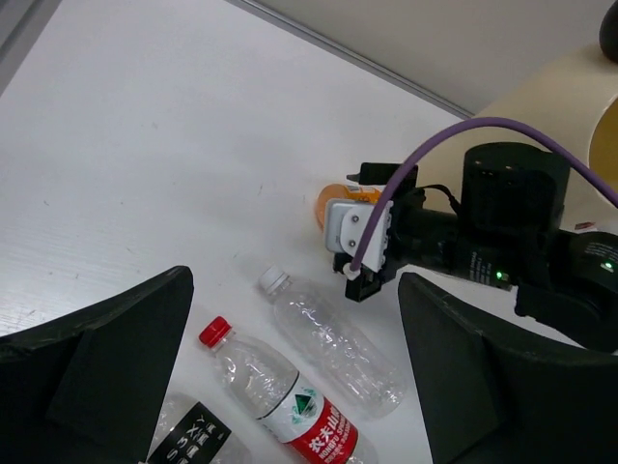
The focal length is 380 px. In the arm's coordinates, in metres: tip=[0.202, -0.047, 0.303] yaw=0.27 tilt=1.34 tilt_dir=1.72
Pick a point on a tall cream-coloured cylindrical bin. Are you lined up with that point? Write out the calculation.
Tall cream-coloured cylindrical bin: pixel (570, 101)
Going straight down, the gripper lands at: (175, 358)
Offset right in the picture ≈ 0.292 m
Offset up in the picture ≈ 0.227 m
Picture right, in the arm's axes = (cos(yaw), sin(yaw)) = (cos(0.27), sin(0.27)) = (0.964, 0.267)
Picture up, in the arm's axes = (-sin(yaw), cos(yaw)) = (-0.267, 0.964)
Move = offset right × picture right + offset up × picture up = 0.292 × (0.964, 0.267) + 0.227 × (-0.267, 0.964) = (0.221, 0.297) m
Target = tip + move = (0.202, -0.047) + (0.221, 0.297) = (0.423, 0.250) m
Length of the move = √(0.221² + 0.297²) = 0.370 m
Lined up (within 0.02 m)? 0.370 ≥ 0.02, so no
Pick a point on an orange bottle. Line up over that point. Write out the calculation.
Orange bottle: pixel (335, 190)
Going straight down, the gripper lands at: (175, 358)
Offset right in the picture ≈ 0.161 m
Offset up in the picture ≈ 0.214 m
Picture right, in the arm's axes = (cos(yaw), sin(yaw)) = (cos(0.27), sin(0.27)) = (0.964, 0.267)
Picture up, in the arm's axes = (-sin(yaw), cos(yaw)) = (-0.267, 0.964)
Move = offset right × picture right + offset up × picture up = 0.161 × (0.964, 0.267) + 0.214 × (-0.267, 0.964) = (0.098, 0.249) m
Target = tip + move = (0.202, -0.047) + (0.098, 0.249) = (0.300, 0.202) m
Length of the move = √(0.098² + 0.249²) = 0.268 m
Lined up already (within 0.02 m)? 0.268 ≥ 0.02, so no
